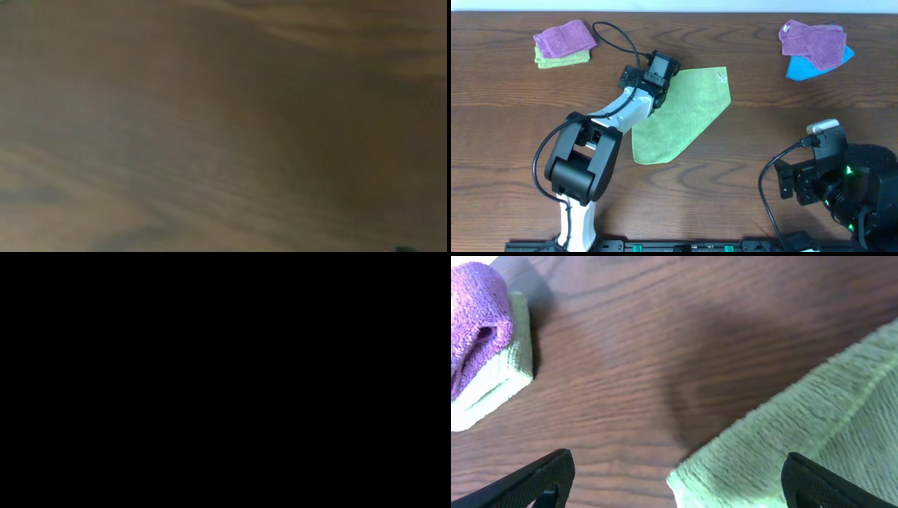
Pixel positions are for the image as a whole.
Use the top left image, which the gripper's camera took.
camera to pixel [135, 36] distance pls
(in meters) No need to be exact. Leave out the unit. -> 0.44
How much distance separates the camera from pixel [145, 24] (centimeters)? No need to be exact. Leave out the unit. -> 45
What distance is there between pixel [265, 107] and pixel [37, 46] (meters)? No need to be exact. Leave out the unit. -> 0.19
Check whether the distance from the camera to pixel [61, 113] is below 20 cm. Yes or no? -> No.
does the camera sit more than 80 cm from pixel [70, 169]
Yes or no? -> No.
